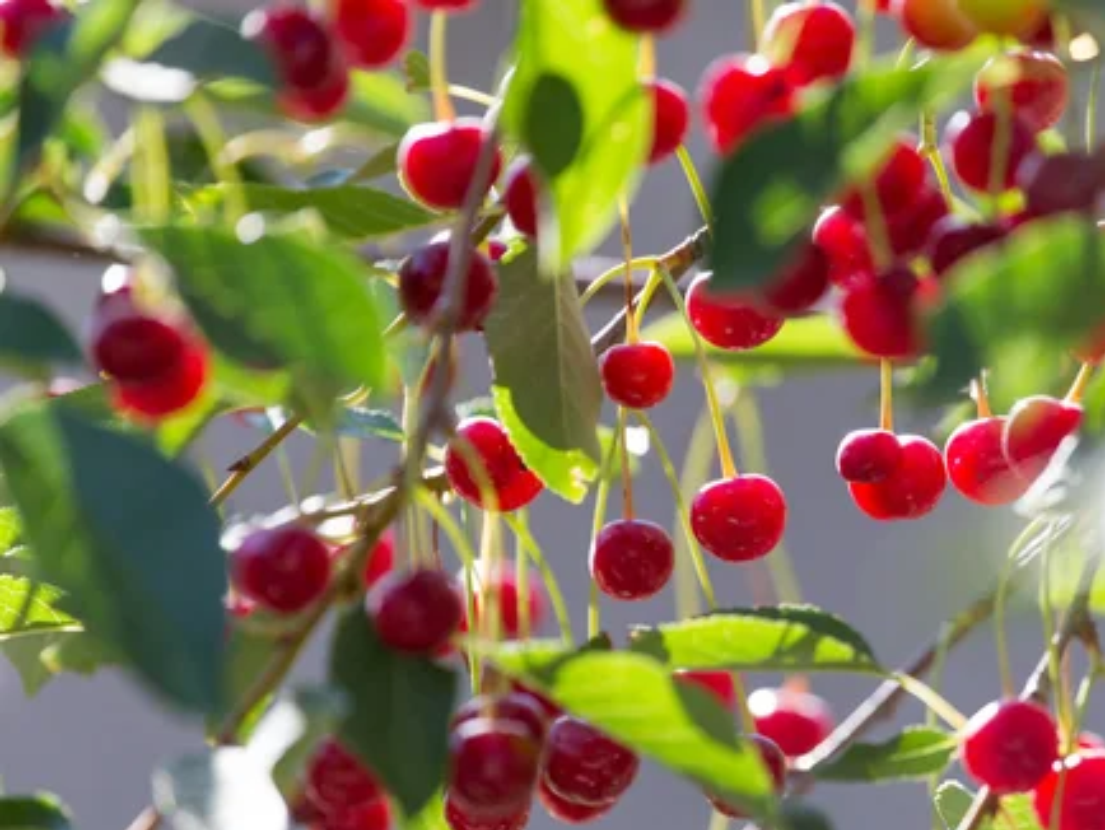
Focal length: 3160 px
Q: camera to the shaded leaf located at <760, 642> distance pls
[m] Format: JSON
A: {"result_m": 0.523}
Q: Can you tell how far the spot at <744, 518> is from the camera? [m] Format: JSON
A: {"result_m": 0.622}
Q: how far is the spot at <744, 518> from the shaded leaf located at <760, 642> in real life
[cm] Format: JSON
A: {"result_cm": 10.1}
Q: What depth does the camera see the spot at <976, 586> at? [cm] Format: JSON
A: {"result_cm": 61.5}
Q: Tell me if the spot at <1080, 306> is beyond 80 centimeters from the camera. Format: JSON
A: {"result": false}
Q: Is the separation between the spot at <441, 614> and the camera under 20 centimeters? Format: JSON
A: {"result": false}
